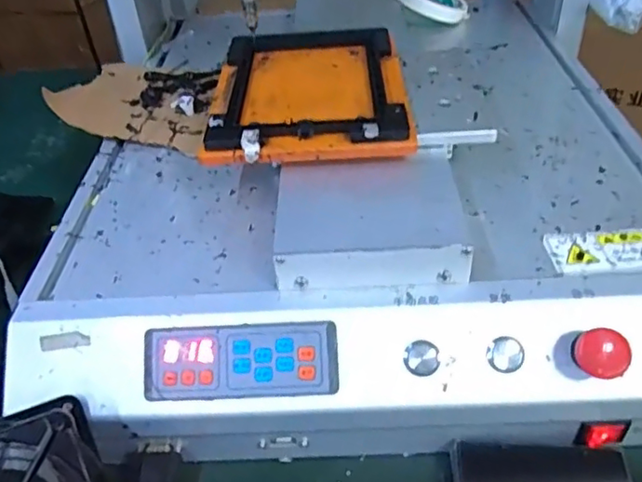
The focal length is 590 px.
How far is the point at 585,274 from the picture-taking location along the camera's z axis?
366 mm

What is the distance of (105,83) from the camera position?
58.4 cm

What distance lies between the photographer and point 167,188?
469mm

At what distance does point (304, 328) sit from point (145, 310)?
10.2 cm

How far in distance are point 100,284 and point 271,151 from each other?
145mm

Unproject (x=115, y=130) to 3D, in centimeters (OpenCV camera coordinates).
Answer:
(-18.2, -9.8, 52.2)

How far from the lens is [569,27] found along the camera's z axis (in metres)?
0.638

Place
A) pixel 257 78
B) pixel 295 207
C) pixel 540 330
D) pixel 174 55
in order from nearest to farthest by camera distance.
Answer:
pixel 540 330 < pixel 295 207 < pixel 257 78 < pixel 174 55

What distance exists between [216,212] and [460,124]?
194mm

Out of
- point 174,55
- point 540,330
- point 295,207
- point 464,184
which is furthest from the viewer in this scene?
point 174,55

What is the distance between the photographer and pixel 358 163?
1.371 feet

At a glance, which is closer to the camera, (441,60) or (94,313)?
(94,313)

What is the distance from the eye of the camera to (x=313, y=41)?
54.3 centimetres

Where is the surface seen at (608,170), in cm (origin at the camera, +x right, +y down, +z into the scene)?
(21.9, -5.4, 44.9)

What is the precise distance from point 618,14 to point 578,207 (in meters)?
0.275

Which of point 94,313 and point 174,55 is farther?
point 174,55

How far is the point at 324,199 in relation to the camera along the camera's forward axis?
394mm

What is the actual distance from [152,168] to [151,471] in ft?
0.781

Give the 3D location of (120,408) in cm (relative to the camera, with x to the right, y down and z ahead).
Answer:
(-12.1, 10.1, 35.4)

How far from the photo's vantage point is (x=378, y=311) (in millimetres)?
358

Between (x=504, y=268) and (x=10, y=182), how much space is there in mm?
613

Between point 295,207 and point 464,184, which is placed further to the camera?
point 464,184

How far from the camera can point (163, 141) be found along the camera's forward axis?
512 mm
